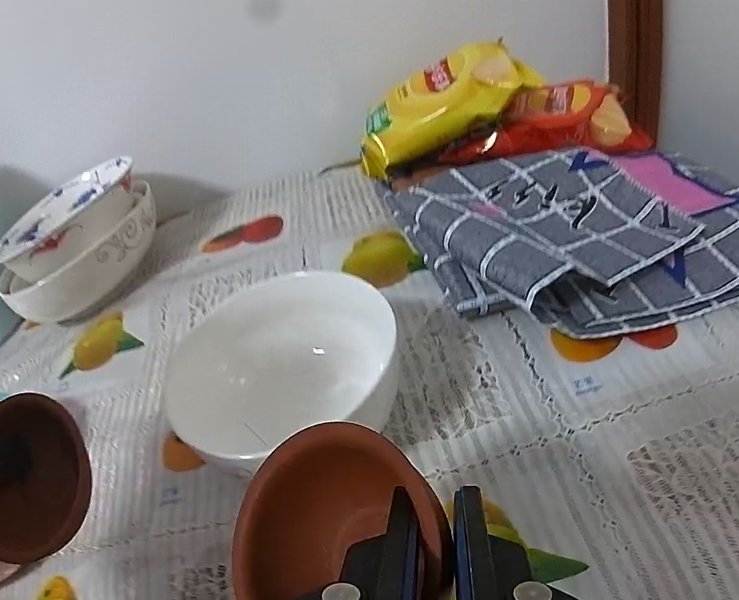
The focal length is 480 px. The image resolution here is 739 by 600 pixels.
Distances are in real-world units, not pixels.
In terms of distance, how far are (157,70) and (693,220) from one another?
543mm

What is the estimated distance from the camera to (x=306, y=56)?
0.495 metres

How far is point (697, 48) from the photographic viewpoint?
412mm

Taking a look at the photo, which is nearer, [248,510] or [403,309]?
[248,510]

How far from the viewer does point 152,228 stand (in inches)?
17.59

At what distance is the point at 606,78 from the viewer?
0.557 metres

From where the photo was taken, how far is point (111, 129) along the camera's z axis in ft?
1.603

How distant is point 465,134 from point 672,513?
0.367 metres

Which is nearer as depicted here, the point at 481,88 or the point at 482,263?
the point at 482,263

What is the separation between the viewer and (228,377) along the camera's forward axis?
26.0cm

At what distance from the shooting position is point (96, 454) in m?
0.281

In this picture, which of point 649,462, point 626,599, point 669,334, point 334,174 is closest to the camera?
point 626,599

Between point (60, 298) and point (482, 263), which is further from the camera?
point (60, 298)

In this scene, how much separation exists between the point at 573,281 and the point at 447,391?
0.102 meters

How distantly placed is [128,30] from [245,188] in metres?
0.250

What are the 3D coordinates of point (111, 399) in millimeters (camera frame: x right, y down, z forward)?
(-195, 65, 319)

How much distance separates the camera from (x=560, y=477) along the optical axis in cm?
20.5

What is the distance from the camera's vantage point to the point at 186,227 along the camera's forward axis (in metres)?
0.517

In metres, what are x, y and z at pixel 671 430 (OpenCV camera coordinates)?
(0.154, 0.063, 0.204)

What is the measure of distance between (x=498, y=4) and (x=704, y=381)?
1.594 ft

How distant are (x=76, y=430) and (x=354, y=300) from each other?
0.499 feet

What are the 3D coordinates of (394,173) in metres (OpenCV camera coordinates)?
(0.022, -0.125, 0.463)

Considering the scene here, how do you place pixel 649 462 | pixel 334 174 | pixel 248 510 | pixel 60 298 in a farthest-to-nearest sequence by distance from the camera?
1. pixel 334 174
2. pixel 60 298
3. pixel 649 462
4. pixel 248 510
